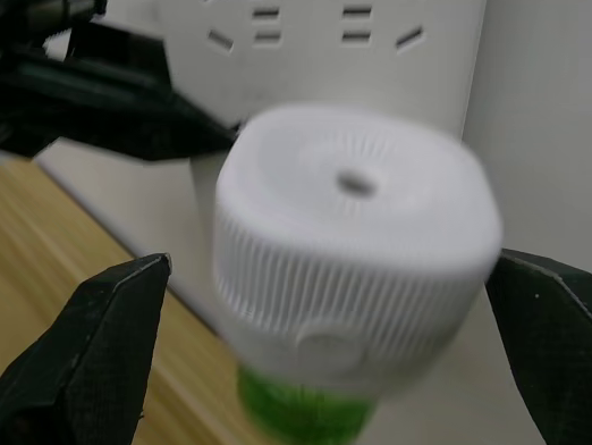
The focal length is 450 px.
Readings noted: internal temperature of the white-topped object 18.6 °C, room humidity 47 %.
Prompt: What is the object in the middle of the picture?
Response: It is a blurry white object with a ribbed, rounded-square top and a green part underneath.

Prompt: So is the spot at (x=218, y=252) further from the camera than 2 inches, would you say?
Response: yes

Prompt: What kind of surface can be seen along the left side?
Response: A light brown, wood-look surface

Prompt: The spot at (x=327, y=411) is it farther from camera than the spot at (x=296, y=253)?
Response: yes

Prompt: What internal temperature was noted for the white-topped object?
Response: The internal temperature noted for the white-topped object was 18.6 °C.

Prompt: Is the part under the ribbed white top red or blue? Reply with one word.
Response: Green

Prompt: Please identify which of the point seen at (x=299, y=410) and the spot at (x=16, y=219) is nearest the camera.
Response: point seen at (x=299, y=410)

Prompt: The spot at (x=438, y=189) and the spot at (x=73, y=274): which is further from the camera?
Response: spot at (x=73, y=274)

